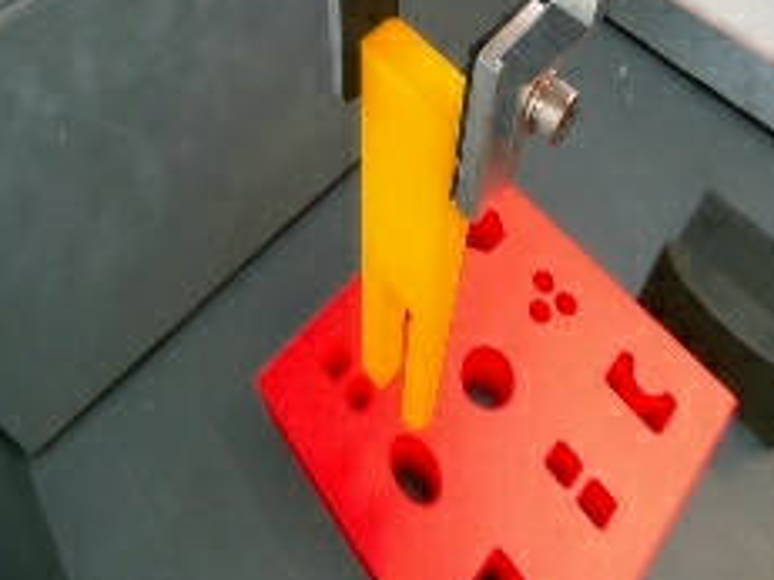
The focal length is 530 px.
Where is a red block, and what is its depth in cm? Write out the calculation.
Position in the image: (571, 430)
Edge pixels: (372, 570), (637, 305)
Size in pixels = sqrt((637 - 372)^2 + (570 - 305)^2) = 375 px
Physical size ≈ 23.3 cm
Distance = focal length * physical size / size in pixels = 530 * 23.3 / 375 = 32.9 cm
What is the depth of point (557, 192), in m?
0.500
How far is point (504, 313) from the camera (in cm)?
38.6
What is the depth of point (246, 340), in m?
0.439
